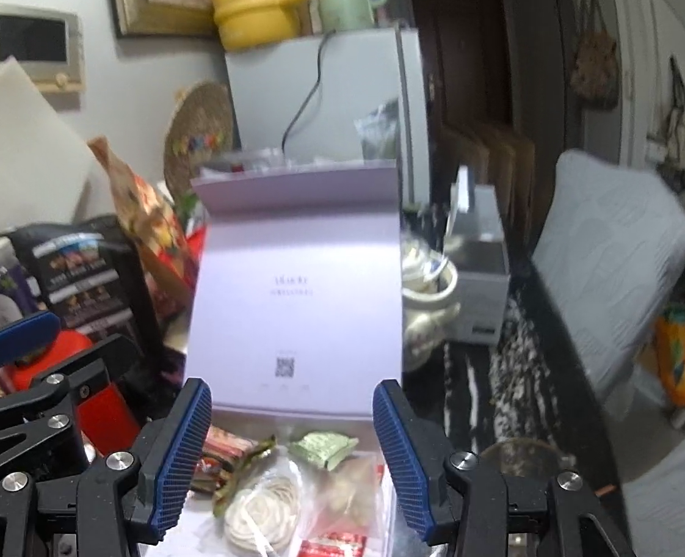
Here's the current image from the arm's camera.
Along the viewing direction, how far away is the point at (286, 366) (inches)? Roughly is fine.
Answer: Roughly 14 inches.
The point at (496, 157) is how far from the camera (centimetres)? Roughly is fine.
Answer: Looks like 95 centimetres.
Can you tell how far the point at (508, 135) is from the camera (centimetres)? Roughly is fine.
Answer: 116 centimetres from the camera.
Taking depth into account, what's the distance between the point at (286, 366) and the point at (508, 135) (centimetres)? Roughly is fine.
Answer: It comes to 118 centimetres.
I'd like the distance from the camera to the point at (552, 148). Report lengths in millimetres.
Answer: Approximately 2689 millimetres.
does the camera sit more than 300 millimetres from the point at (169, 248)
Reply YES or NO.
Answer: YES
